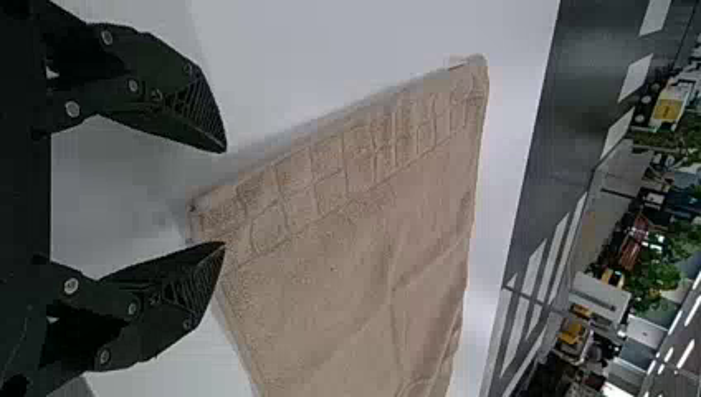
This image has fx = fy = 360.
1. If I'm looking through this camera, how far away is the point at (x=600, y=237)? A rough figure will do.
870 centimeters
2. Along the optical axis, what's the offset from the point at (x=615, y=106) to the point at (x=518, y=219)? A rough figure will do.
-193 centimeters
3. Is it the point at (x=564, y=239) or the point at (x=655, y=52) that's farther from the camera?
the point at (x=655, y=52)
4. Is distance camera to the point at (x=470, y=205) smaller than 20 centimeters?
no
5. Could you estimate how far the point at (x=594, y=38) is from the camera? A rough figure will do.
354 centimeters
